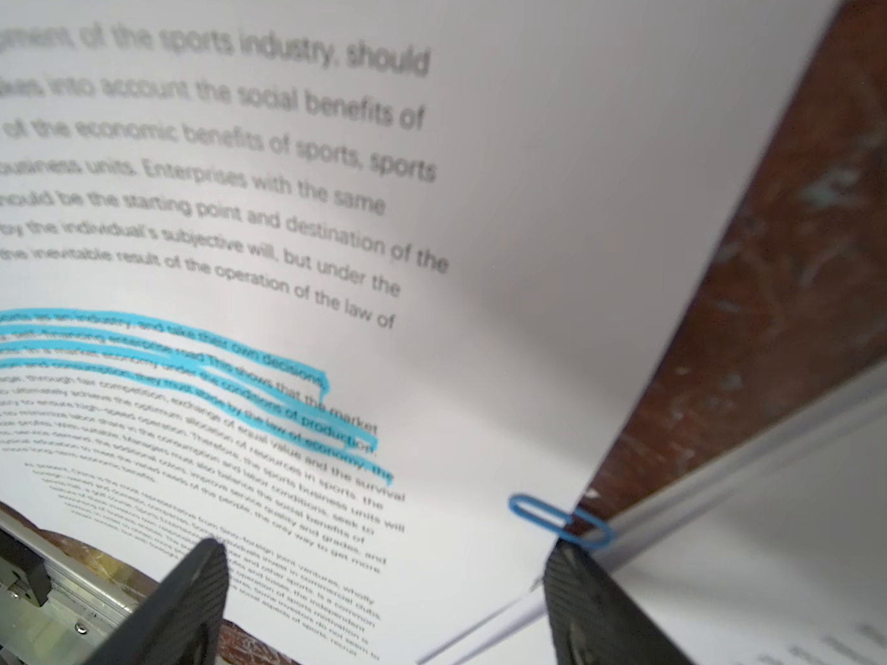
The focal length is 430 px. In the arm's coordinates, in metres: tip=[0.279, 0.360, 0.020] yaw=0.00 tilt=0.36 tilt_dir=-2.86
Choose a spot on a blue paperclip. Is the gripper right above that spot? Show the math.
Blue paperclip: pixel (520, 499)
Where the gripper would land: (403, 510)
Gap right in the picture ≈ 0.024 m
Gap up in the picture ≈ 0.016 m
Picture right, in the arm's axes = (cos(yaw), sin(yaw)) = (cos(0.00), sin(0.00)) = (1.000, 0.000)
Picture up, in the arm's axes = (-sin(yaw), cos(yaw)) = (0.000, 1.000)
Move = gap right × picture right + gap up × picture up = 0.024 × (1.000, 0.000) + 0.016 × (0.000, 1.000) = (0.024, 0.016) m
New position = tip + move = (0.279, 0.360) + (0.024, 0.016) = (0.303, 0.376) m
Length of the move = √(0.024² + 0.016²) = 0.029 m
Lined up (within 0.02 m)? 0.029 ≥ 0.02, so no
